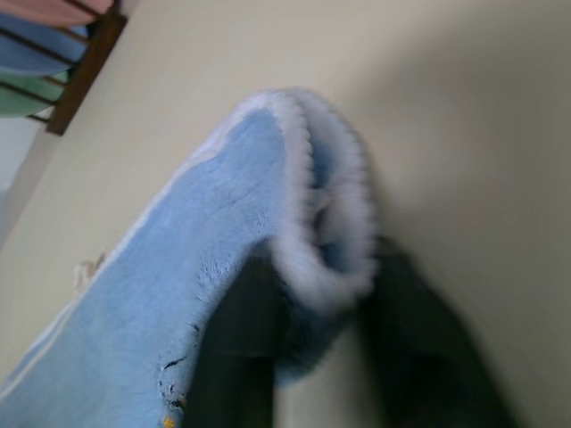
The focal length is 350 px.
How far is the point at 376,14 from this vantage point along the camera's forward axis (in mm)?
107

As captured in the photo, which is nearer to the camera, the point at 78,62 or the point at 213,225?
the point at 213,225

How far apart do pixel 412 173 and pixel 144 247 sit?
0.123 meters

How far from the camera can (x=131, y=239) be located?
0.565 ft

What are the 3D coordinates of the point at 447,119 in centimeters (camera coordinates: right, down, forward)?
(4.1, -2.3, 8.5)

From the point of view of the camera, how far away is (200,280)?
0.124 metres

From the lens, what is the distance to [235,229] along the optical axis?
118mm

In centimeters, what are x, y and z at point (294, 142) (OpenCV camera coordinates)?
(0.4, -1.9, 9.4)

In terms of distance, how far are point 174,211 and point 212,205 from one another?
27 millimetres

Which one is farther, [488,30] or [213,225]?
[213,225]

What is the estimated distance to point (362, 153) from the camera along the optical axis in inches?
3.57

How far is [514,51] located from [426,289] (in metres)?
0.062

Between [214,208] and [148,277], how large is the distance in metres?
0.051

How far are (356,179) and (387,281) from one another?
30mm

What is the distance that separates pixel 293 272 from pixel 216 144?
0.078m

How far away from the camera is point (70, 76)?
0.386 meters

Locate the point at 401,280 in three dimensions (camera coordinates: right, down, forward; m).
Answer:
(0.023, 0.012, 0.065)

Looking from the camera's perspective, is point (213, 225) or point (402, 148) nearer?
point (402, 148)

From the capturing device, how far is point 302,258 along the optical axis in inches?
2.79

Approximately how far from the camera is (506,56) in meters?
0.082

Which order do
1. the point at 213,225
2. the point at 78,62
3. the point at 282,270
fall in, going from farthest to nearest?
the point at 78,62 > the point at 213,225 > the point at 282,270

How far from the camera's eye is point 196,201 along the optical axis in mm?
137

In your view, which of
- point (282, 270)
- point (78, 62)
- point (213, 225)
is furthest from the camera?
point (78, 62)
